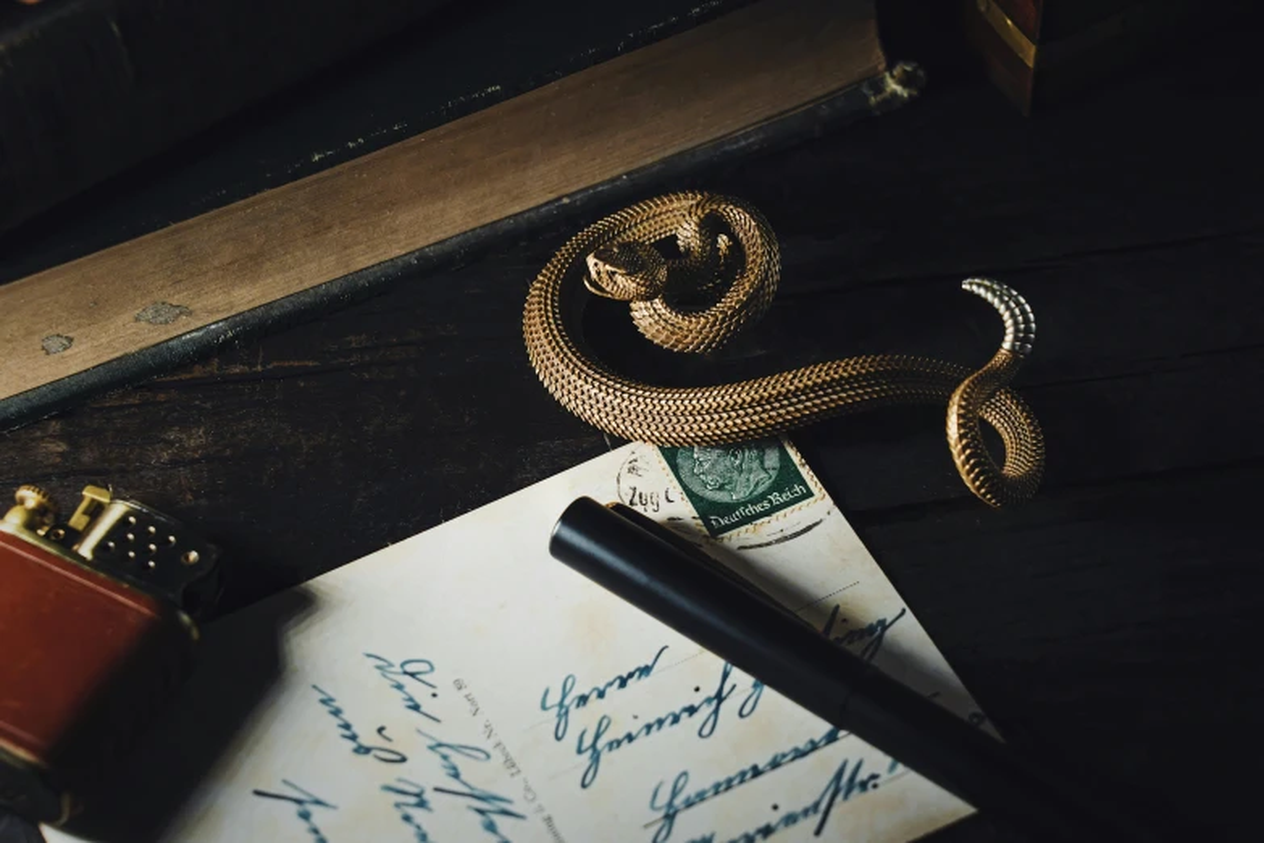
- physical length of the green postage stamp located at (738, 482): 24 mm.
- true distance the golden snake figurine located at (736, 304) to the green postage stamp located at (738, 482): 32 mm.
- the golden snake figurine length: 92 mm.
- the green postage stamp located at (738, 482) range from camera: 313 mm.
